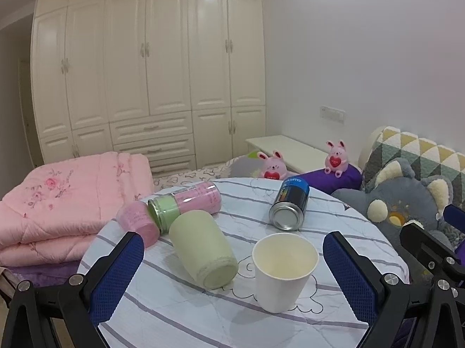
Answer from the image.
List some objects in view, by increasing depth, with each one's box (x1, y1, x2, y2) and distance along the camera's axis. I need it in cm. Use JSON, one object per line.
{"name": "white paper cup", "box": [252, 233, 319, 313], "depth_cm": 25.9}
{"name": "pale green cup", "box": [169, 210, 238, 290], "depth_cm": 26.5}
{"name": "pink cup", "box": [116, 201, 160, 248], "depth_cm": 34.0}
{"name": "black blue can", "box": [269, 177, 310, 231], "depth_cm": 36.5}
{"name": "gray plush toy", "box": [332, 158, 453, 281], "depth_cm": 65.6}
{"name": "pink rabbit toy", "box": [257, 151, 289, 180], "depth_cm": 79.5}
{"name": "pink rabbit toy", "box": [325, 140, 348, 178], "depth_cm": 90.8}

